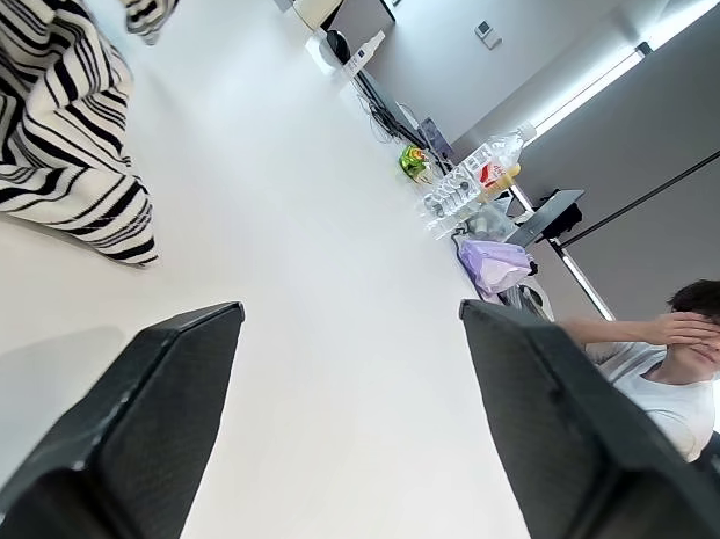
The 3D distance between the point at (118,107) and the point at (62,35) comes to 1.2 inches.
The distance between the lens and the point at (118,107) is 6.3 inches.
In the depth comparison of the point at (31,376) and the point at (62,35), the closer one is the point at (31,376).
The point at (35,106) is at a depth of 5.0 inches.
